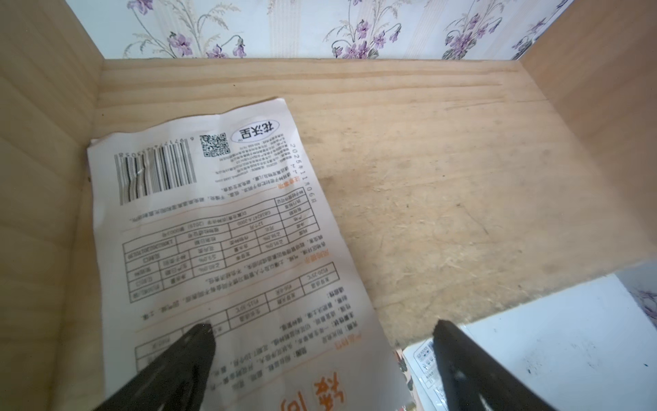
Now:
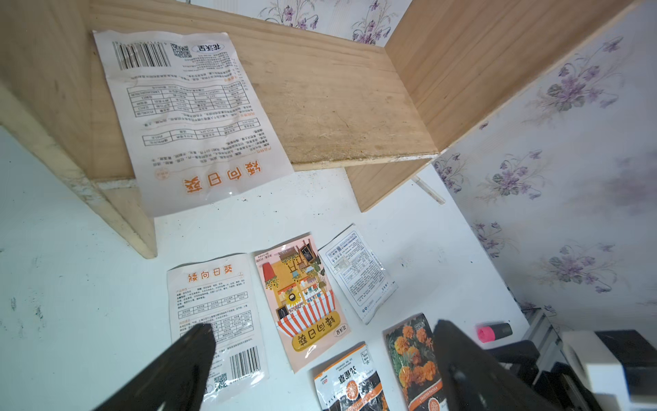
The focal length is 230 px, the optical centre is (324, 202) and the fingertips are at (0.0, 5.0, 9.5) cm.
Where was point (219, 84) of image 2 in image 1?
[271, 196]
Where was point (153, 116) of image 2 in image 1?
[158, 296]
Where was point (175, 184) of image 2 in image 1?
out of view
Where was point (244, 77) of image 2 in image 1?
[309, 176]
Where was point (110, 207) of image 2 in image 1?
out of view
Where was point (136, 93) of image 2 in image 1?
[136, 252]
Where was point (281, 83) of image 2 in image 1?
[368, 167]
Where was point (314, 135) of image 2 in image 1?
[431, 267]
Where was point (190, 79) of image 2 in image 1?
[225, 196]
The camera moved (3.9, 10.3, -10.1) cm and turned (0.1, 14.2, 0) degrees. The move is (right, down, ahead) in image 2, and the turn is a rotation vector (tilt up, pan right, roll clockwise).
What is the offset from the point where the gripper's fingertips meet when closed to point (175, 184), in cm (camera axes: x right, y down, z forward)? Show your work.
Match in image 1: out of view, so can't triangulate
Estimated depth ≈ 17.0 cm
Right of the camera = (x - centre x) * depth / focal length = (175 - 324) * 17.0 / 230 = -11.0 cm
Down from the camera = (y - centre y) * depth / focal length = (184 - 202) * 17.0 / 230 = -1.3 cm
From the fingertips = (right, down, depth) - fingertips = (-11.0, -1.3, 17.0) - (0.0, 5.0, 9.5) = (-11.0, -6.3, 7.5) cm
Between the fingers? no
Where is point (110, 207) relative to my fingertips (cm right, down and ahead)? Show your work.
Match in image 1: out of view, so can't triangulate
Estimated depth ≈ 18.8 cm
Right of the camera = (x - centre x) * depth / focal length = (110 - 324) * 18.8 / 230 = -17.5 cm
Down from the camera = (y - centre y) * depth / focal length = (207 - 202) * 18.8 / 230 = 0.4 cm
From the fingertips = (right, down, depth) - fingertips = (-17.5, 0.4, 18.8) - (0.0, 5.0, 9.5) = (-17.5, -4.6, 9.3) cm
Between the fingers? no
